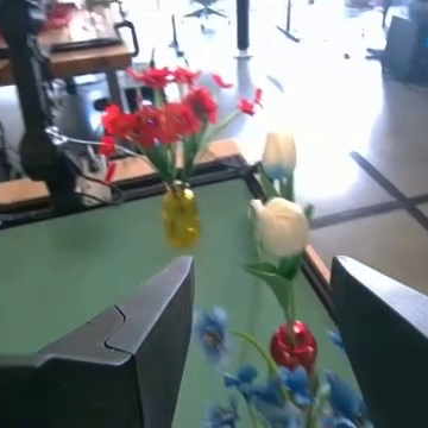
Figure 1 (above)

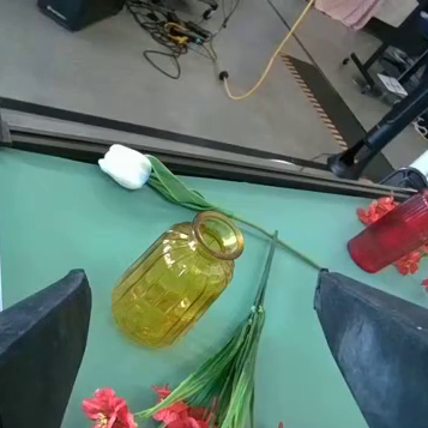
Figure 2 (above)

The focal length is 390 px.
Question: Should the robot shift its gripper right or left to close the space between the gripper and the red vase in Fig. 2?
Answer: right

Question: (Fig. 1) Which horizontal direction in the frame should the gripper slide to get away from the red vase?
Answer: left

